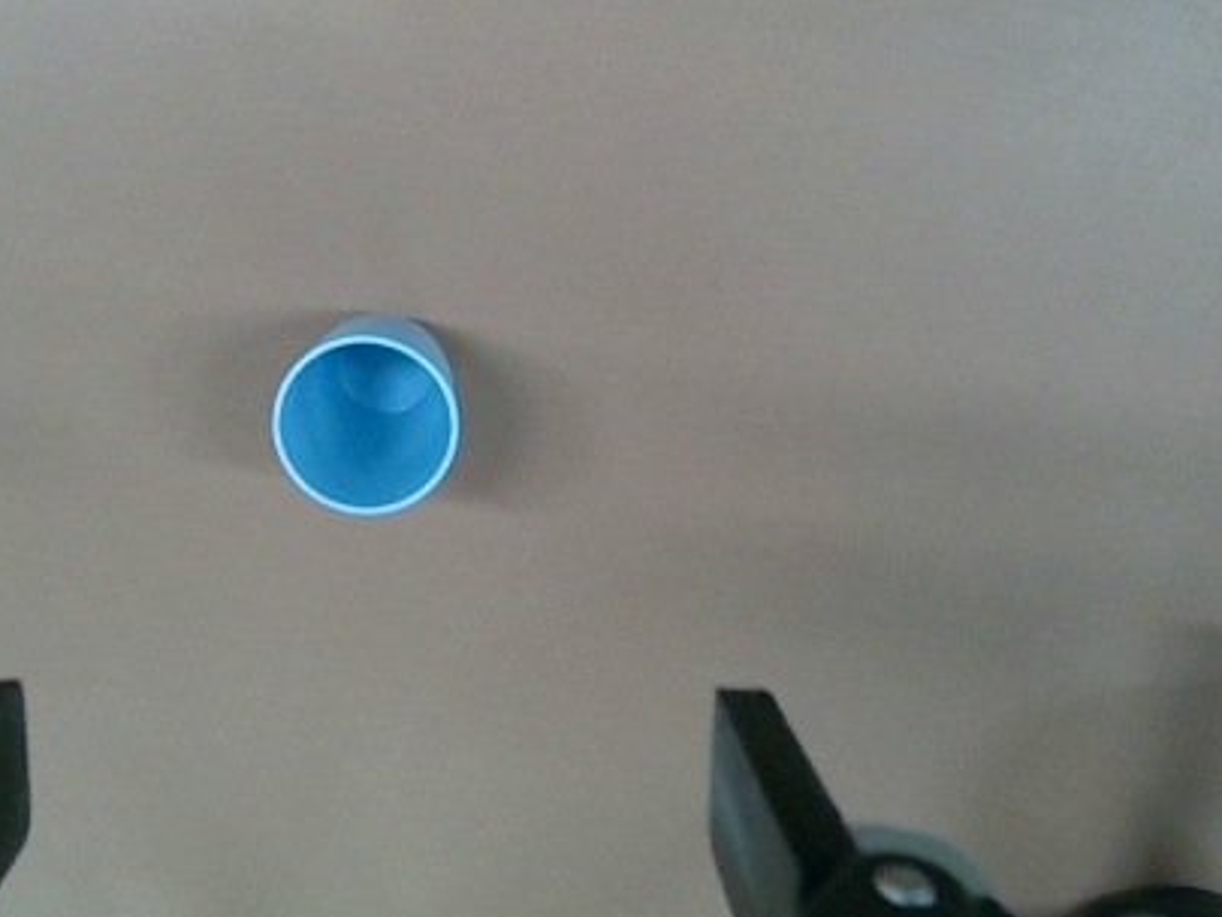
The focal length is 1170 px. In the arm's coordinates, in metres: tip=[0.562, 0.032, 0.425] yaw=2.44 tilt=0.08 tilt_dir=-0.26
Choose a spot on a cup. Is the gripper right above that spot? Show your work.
Cup: at (366, 408)
Spot straight below the gripper: (491, 281)
Error right in the picture ≈ -0.064 m
Error up in the picture ≈ -0.065 m
Picture right, in the arm's axes = (cos(yaw), sin(yaw)) = (cos(2.44), sin(2.44)) = (-0.764, 0.645)
Picture up, in the arm's axes = (-sin(yaw), cos(yaw)) = (-0.645, -0.764)
Move = error right * picture right + error up * picture up = -0.064 * (-0.764, 0.645) + (-0.065) * (-0.645, -0.764) = (0.091, 0.008) m
New position = tip + move = (0.562, 0.032) + (0.091, 0.008) = (0.653, 0.040) m
Length of the move = sqrt(0.091^2 + 0.008^2) = 0.091 m
Lined up (within 0.02 m)? 0.091 >= 0.02, so no
